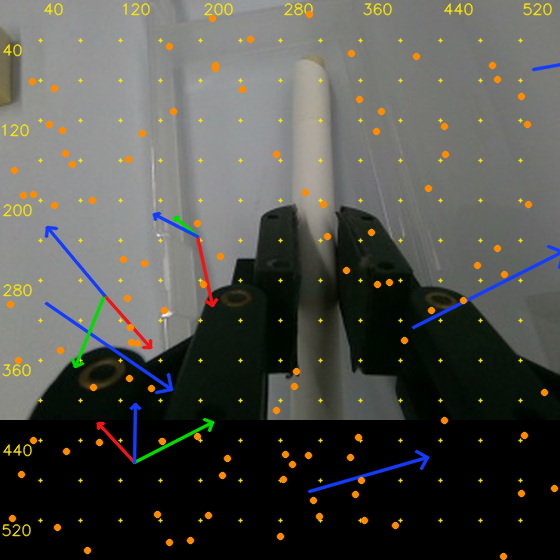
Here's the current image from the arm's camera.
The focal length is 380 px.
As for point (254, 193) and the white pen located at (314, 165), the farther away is point (254, 193).
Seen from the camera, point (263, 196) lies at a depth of 5.1 inches.
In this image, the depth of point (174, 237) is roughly 5.1 inches.
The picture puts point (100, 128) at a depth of 5.6 inches.
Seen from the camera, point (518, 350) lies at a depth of 4.1 inches.
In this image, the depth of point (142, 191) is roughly 5.3 inches.
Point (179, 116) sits 5.6 inches from the camera.
